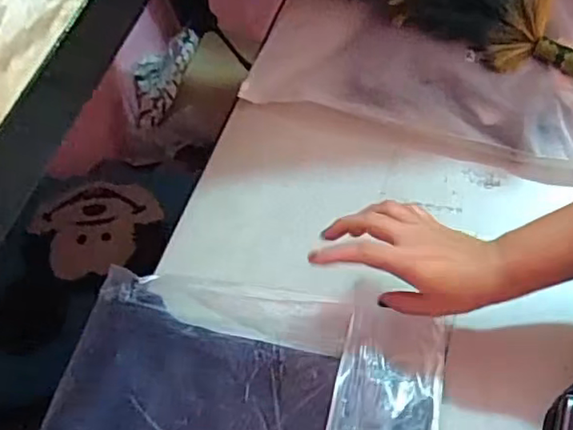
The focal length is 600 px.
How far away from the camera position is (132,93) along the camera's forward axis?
1247 mm

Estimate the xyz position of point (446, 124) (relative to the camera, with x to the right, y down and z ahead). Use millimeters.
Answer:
(171, -96, 621)

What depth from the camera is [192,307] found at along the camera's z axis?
58.0 centimetres

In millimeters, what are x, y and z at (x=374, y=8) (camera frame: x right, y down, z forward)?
(101, -223, 669)

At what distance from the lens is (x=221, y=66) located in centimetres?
128.6

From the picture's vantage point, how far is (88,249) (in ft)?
3.138

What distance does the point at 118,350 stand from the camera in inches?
21.90

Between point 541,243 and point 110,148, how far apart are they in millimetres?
963

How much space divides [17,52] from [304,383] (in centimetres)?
34.6

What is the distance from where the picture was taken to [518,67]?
622 millimetres

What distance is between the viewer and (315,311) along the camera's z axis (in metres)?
0.559

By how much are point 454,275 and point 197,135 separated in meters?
0.871

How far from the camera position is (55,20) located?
1.823 feet

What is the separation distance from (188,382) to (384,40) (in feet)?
1.331

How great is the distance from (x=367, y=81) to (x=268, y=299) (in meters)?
0.259

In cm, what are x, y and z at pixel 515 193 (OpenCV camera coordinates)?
(23.9, -2.4, 59.2)

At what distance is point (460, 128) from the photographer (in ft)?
2.013

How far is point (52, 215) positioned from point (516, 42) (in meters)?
0.708
